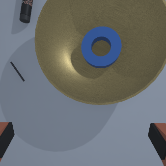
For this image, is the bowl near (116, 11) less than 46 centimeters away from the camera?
Yes.
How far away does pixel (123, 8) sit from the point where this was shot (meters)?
~0.287 meters.
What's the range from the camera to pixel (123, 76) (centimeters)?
~28.2 centimeters.
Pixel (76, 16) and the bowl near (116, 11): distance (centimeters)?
~6.6 centimeters.
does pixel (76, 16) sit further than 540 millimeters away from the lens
No.
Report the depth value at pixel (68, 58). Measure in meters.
~0.299 meters.
